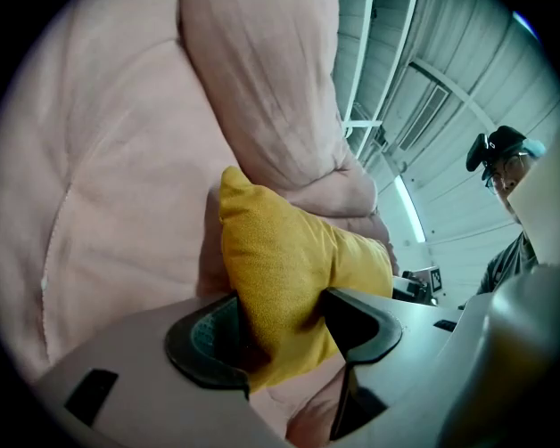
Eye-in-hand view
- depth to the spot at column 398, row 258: 103 in
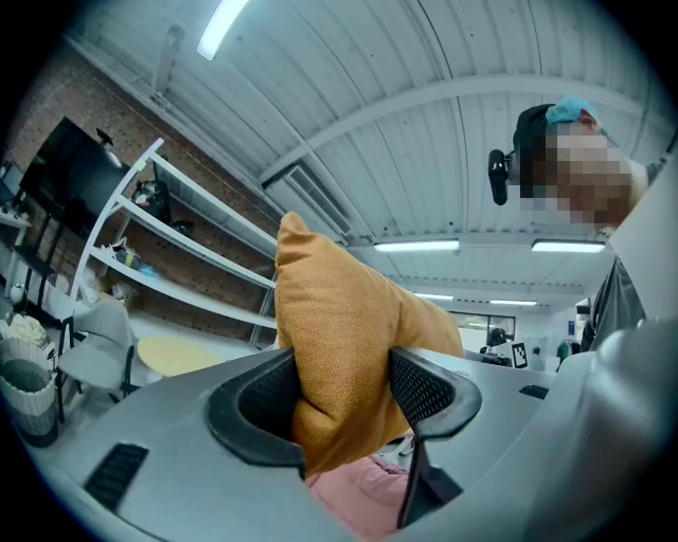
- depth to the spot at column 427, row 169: 55 in
